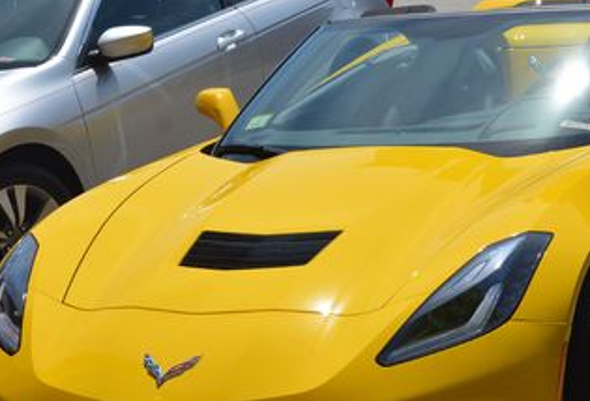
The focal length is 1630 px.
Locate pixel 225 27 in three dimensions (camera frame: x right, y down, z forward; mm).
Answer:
(-347, -869, 8234)

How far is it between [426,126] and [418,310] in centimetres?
133

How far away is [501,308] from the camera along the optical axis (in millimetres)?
4000

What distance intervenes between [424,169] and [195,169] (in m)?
0.85

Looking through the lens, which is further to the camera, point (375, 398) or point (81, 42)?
point (81, 42)

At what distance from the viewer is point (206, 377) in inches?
155

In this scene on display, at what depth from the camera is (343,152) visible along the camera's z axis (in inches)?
200

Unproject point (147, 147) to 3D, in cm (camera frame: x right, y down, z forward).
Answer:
(-68, -25, 759)

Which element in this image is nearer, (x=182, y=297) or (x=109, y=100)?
(x=182, y=297)

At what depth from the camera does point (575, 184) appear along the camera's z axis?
4.55 metres

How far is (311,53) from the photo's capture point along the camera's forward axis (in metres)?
5.87

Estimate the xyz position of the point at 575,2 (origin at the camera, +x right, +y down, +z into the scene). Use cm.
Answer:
(103, -72, 595)

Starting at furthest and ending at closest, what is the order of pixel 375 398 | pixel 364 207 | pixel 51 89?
pixel 51 89, pixel 364 207, pixel 375 398

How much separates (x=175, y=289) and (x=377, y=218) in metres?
0.59

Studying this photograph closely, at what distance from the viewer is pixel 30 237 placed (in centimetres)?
494

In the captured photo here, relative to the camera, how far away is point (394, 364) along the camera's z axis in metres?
3.88

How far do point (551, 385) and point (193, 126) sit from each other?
4149 millimetres

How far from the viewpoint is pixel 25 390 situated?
417 centimetres

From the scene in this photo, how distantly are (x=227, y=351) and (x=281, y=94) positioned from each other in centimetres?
184

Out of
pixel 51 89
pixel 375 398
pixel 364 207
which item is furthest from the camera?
pixel 51 89

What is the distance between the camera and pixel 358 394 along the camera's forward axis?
151 inches

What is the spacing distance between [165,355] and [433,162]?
1210 millimetres
